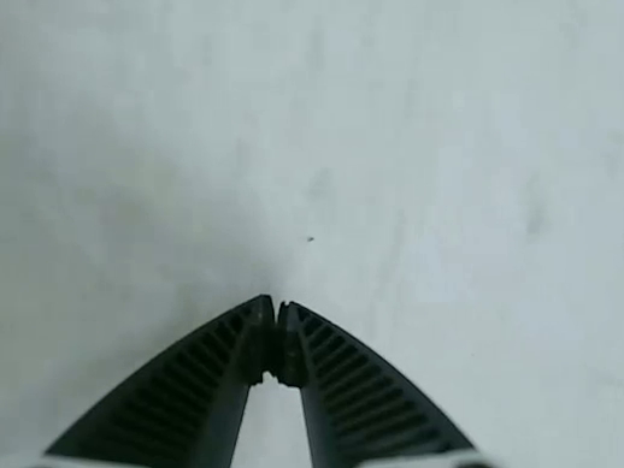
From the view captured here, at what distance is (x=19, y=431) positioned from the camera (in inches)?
5.28

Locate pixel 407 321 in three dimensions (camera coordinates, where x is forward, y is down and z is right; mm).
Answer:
(163, 26, 29)

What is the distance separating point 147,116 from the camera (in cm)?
13.3

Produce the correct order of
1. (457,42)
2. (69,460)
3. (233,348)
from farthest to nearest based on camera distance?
(457,42) → (233,348) → (69,460)

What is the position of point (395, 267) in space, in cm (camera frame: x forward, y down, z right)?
(16.0, 1.0, 2.5)

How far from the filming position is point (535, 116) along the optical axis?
16.8 cm

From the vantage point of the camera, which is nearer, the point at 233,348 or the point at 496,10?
the point at 233,348

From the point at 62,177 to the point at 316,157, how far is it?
0.064 meters

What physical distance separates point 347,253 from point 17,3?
4.00 inches

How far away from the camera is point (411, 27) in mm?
152

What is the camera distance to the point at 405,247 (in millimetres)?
160

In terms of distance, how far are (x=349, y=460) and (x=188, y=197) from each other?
0.080m

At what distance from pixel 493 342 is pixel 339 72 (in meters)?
0.096

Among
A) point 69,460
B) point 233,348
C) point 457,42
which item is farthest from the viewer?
point 457,42

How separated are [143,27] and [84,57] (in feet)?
0.051

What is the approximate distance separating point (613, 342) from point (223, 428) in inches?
5.75

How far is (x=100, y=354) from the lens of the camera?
13.7cm

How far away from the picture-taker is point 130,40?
0.424 feet

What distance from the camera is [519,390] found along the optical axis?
0.178m

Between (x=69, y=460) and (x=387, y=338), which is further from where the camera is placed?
(x=387, y=338)

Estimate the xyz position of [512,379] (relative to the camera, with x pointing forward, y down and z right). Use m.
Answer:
(0.176, 0.047, 0.064)

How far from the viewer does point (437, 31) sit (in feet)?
0.508
